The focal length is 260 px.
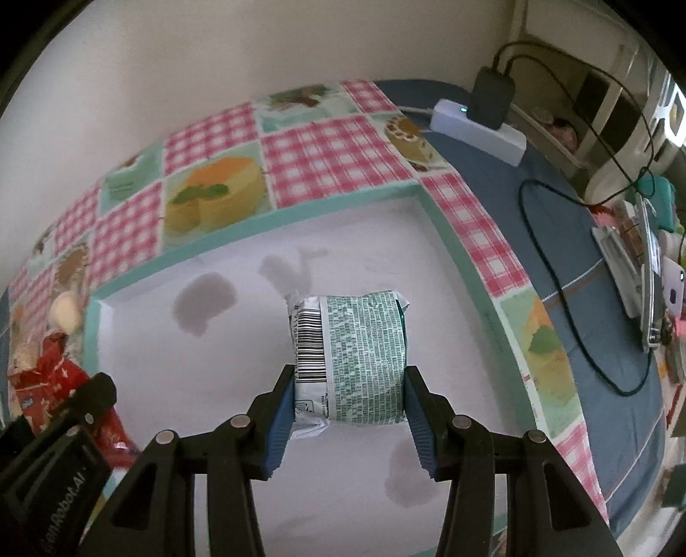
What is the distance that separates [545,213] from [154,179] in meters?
0.43

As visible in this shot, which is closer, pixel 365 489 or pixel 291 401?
pixel 291 401

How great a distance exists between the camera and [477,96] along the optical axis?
186 millimetres

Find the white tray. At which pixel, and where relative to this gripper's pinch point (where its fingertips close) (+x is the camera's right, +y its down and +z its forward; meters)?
(141, 274), offset (-0.168, -0.059, 0.035)

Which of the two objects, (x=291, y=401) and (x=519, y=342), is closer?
(x=291, y=401)

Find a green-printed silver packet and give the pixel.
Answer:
(355,360)

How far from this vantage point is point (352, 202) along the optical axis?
177mm

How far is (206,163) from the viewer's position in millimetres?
228

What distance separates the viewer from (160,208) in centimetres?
21.3

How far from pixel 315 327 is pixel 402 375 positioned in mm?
44

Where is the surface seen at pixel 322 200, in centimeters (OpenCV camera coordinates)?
(-1.7, -6.9, 16.9)

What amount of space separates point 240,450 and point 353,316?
7.4cm

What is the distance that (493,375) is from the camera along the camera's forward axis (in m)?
0.15

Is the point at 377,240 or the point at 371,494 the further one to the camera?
the point at 377,240

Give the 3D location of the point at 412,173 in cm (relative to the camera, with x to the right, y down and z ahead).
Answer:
(5.9, -11.8, 21.6)

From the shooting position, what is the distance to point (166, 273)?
0.17 metres

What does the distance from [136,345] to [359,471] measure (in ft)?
0.62

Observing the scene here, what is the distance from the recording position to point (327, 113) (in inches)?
9.88

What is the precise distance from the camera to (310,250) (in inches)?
7.25
